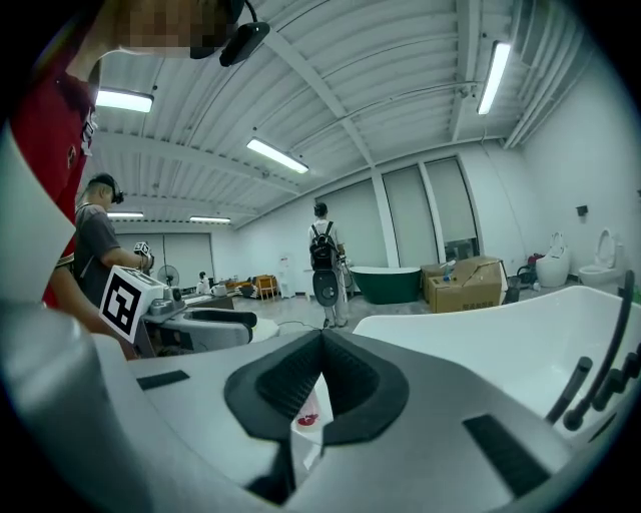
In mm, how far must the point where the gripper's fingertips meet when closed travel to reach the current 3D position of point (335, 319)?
2089

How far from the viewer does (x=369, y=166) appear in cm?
294.9

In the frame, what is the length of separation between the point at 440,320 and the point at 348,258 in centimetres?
298.9

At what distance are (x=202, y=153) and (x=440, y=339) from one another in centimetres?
353.9

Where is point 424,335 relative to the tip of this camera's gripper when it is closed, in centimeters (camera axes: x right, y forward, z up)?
(56.7, 56.9, -38.2)

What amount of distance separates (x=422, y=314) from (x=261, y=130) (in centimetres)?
352.9

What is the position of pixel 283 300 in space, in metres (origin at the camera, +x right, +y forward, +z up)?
(-1.007, 3.935, -1.211)

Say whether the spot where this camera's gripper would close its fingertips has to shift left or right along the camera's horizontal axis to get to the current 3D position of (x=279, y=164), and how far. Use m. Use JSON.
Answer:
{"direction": "left", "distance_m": 0.841}

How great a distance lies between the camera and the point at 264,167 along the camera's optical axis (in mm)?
2773

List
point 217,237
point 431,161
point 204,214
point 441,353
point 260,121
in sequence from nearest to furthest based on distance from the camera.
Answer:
point 441,353 < point 260,121 < point 431,161 < point 204,214 < point 217,237

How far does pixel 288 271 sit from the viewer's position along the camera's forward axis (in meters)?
4.403

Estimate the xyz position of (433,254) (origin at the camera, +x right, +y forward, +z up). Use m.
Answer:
(2.281, 2.680, 0.006)

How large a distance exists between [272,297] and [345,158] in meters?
4.062

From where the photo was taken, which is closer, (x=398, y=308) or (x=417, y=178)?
(x=398, y=308)

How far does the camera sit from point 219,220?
4283 mm

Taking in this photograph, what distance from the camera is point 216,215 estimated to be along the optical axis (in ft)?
14.398

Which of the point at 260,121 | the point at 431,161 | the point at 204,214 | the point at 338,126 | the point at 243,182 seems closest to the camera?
the point at 260,121

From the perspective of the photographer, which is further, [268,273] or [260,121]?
[268,273]

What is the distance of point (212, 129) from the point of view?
4.945 ft

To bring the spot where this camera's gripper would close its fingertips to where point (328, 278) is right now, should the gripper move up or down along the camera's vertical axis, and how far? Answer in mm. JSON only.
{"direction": "down", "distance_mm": 214}

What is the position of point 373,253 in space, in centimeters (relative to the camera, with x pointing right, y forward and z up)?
(118.2, 334.7, 2.9)

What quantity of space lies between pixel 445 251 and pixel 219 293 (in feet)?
12.082

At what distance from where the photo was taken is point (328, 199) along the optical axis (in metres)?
3.815

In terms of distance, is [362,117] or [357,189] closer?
[362,117]

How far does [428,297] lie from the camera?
6.478 ft

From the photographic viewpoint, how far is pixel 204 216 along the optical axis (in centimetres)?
370.4

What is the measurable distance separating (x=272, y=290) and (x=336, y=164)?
12.423 feet
